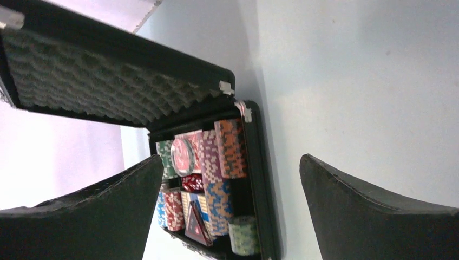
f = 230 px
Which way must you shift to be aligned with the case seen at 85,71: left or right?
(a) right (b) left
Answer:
(b)
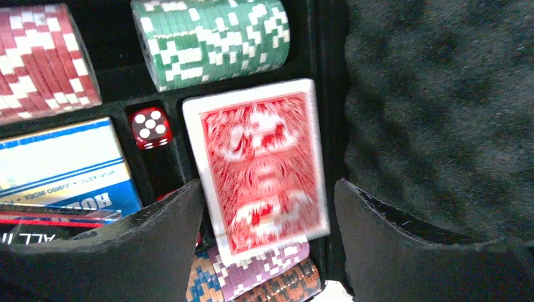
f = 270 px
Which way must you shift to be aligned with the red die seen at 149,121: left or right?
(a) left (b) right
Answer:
(a)
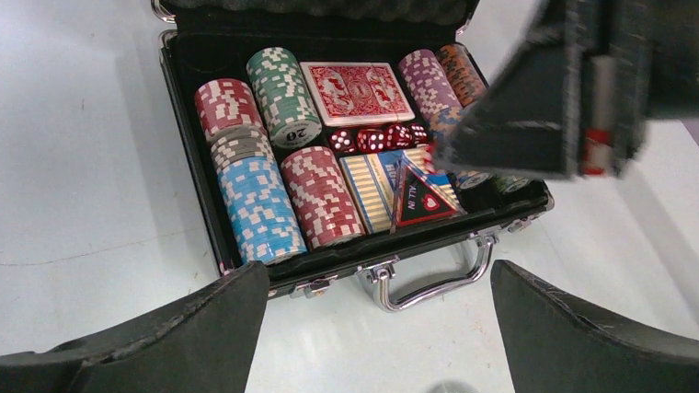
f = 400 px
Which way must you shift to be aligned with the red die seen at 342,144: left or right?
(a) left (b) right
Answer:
(a)
